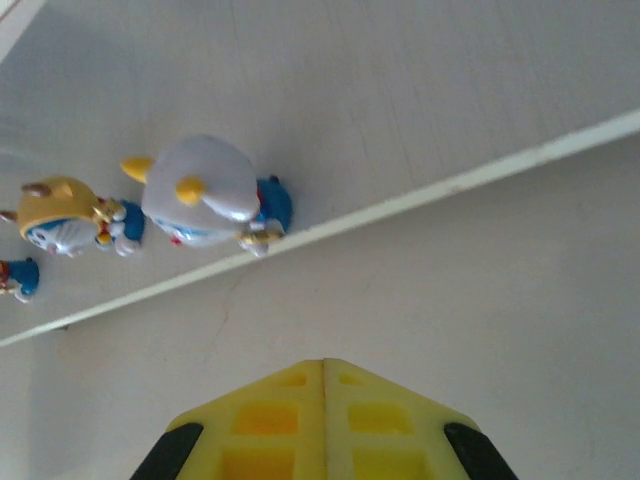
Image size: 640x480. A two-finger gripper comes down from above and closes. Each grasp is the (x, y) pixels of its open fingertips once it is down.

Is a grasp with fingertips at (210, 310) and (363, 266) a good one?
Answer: No

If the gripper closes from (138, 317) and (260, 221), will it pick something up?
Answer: No

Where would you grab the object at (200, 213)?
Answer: [[237, 282], [270, 115]]

